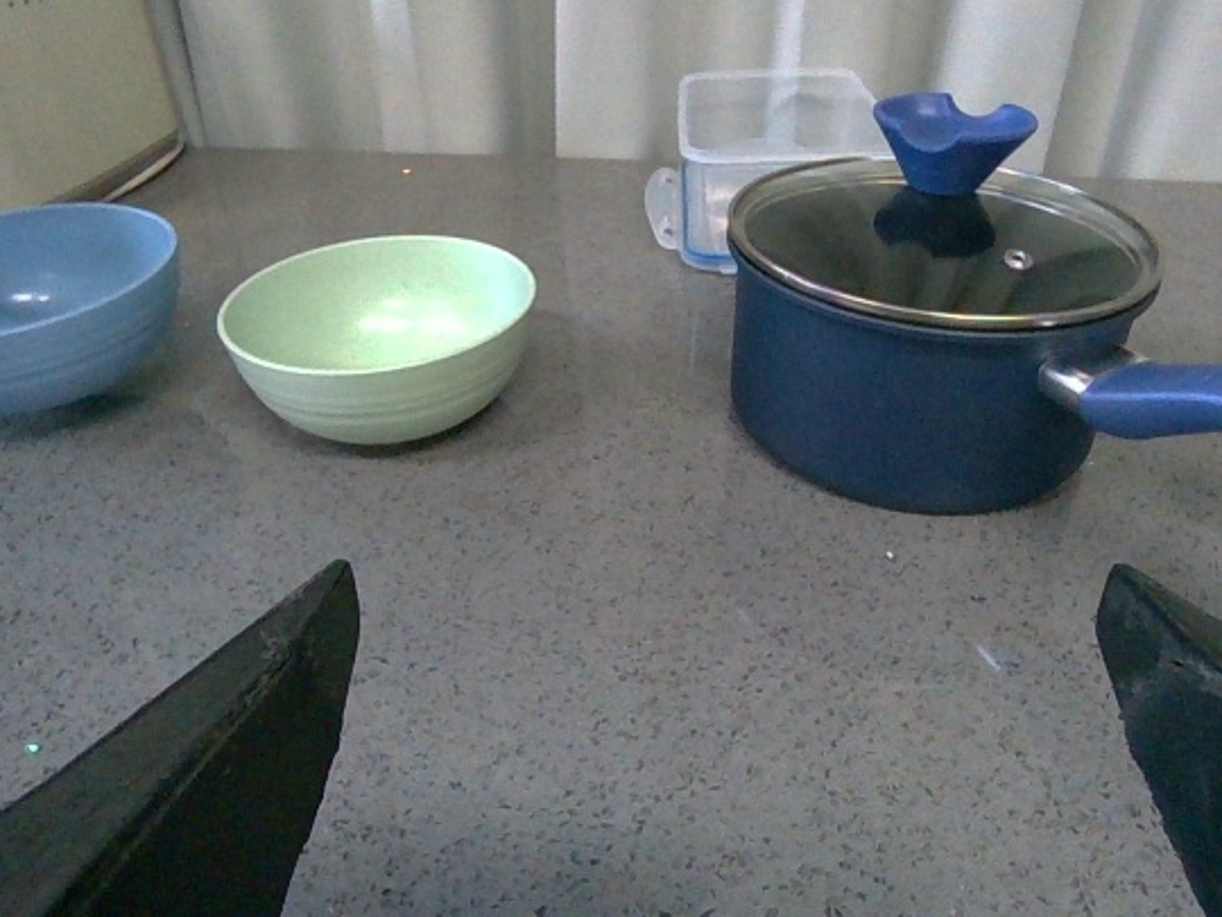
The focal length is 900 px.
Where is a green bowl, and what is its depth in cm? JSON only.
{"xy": [376, 333], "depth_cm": 44.0}
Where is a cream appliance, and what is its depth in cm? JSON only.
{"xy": [39, 60], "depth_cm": 56.9}
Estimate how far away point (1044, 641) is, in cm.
29.1
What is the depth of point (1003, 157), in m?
0.33
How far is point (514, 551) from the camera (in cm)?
32.9
